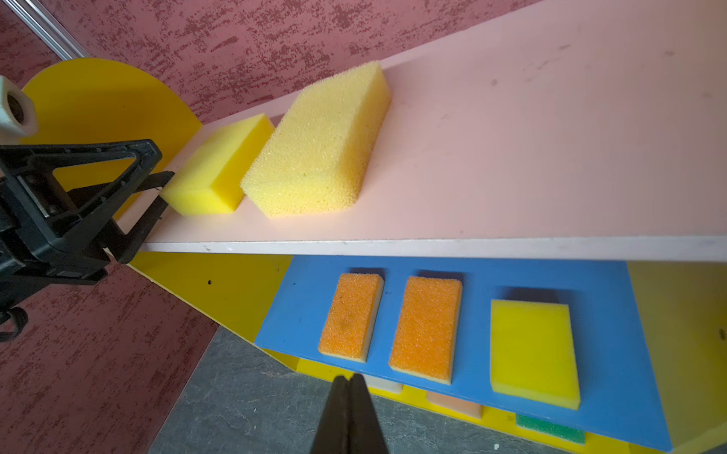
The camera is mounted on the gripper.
The camera's distance to the spot at pixel (231, 261) comes out to 17.4 in.
Looking through the camera, the spot at pixel (210, 195) is about 7.9 in away.
The spot at pixel (77, 36) lies at roughly 20.0 in from the camera.
The distance of the spot at pixel (210, 195) from the spot at pixel (77, 36) is about 24.3 in.
Depth-wise, of the spot at pixel (154, 182) and the spot at pixel (444, 389), the nearer is the spot at pixel (154, 182).
The camera's distance to the spot at pixel (90, 88) comes out to 11.6 in.
The spot at pixel (280, 286) is at a depth of 20.8 in.
